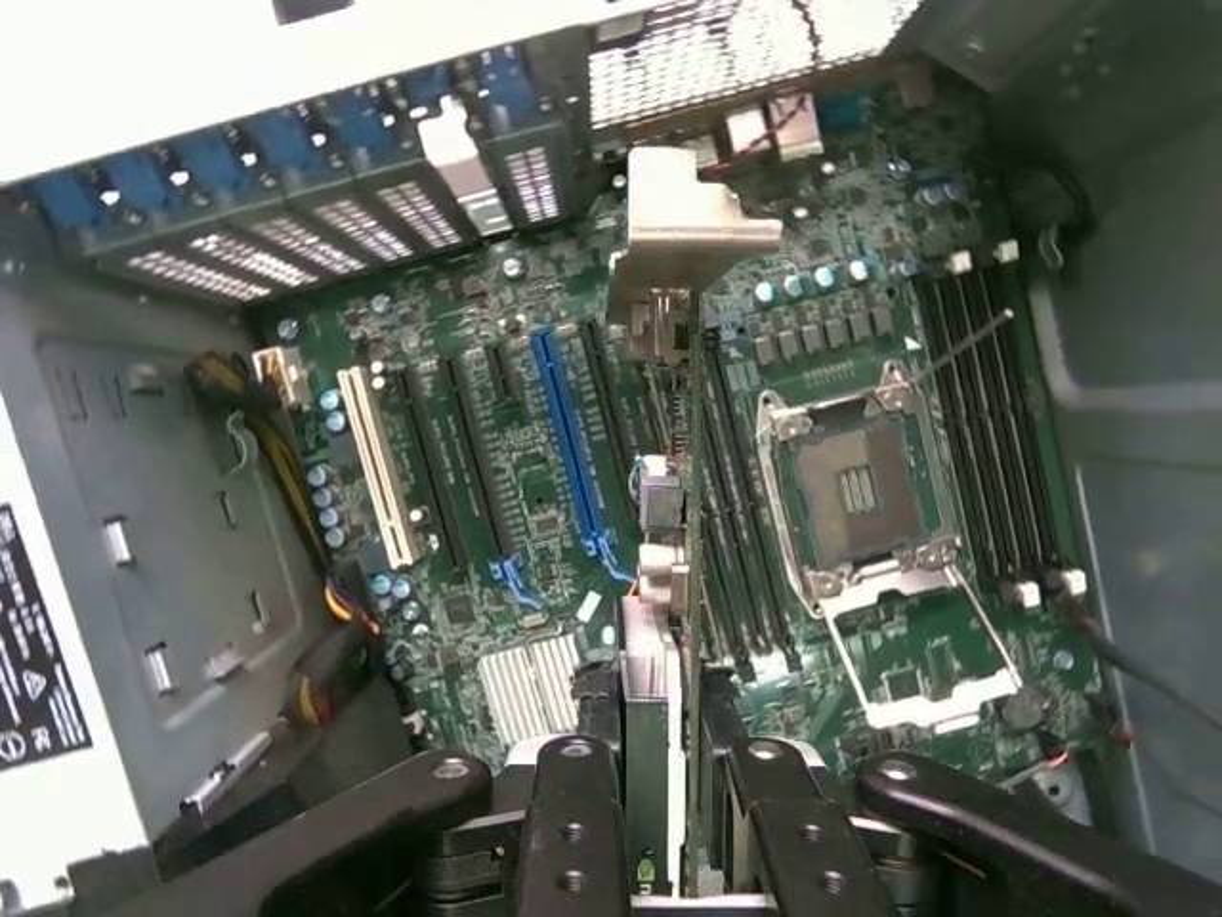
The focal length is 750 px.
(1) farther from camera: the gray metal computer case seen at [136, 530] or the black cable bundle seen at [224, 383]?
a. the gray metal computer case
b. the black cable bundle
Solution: b. the black cable bundle
